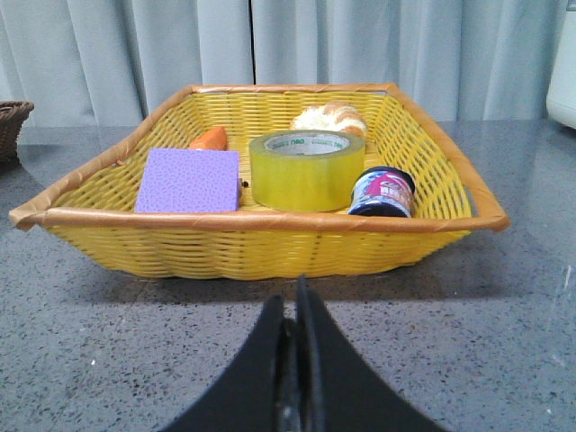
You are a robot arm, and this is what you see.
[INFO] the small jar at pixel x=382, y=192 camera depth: 309 millimeters
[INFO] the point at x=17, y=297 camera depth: 299 millimeters
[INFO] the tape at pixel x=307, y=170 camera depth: 376 millimeters
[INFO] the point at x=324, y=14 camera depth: 694 millimeters
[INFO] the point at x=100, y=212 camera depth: 250 millimeters
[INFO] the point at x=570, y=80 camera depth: 599 millimeters
